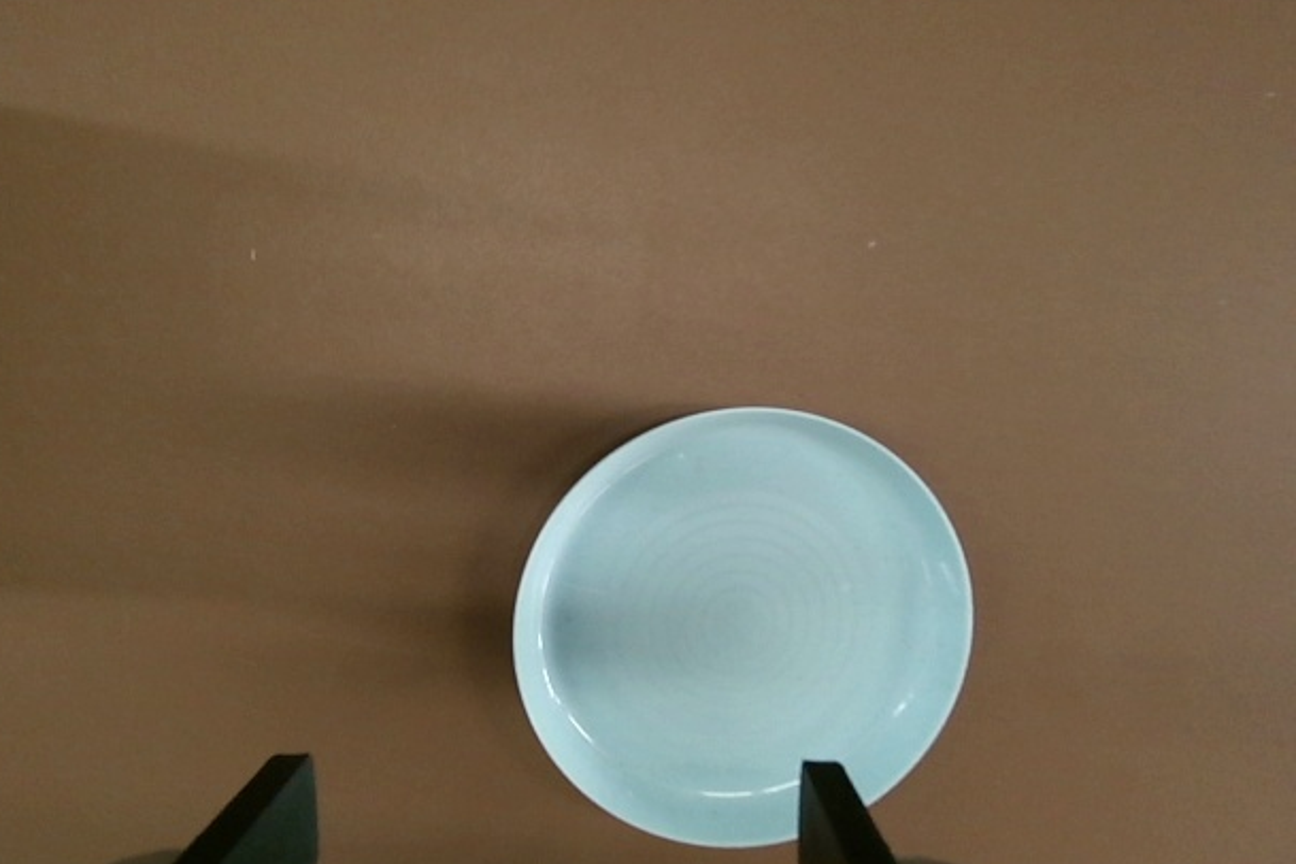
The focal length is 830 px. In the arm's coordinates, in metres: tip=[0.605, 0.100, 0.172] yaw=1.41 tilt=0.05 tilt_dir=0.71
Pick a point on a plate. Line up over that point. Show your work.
Plate: at (745, 605)
Spot straight below the gripper: (572, 570)
Offset right in the picture ≈ 0.071 m
Offset up in the picture ≈ -0.018 m
Picture right, in the arm's axes = (cos(yaw), sin(yaw)) = (cos(1.41), sin(1.41)) = (0.160, 0.987)
Picture up, in the arm's axes = (-sin(yaw), cos(yaw)) = (-0.987, 0.160)
Move = offset right × picture right + offset up × picture up = 0.071 × (0.160, 0.987) + (-0.018) × (-0.987, 0.160) = (0.029, 0.067) m
Goal = tip + move = (0.605, 0.100) + (0.029, 0.067) = (0.634, 0.167) m
Length of the move = √(0.029² + 0.067²) = 0.073 m
Already lined up (within 0.02 m)? 0.073 ≥ 0.02, so no
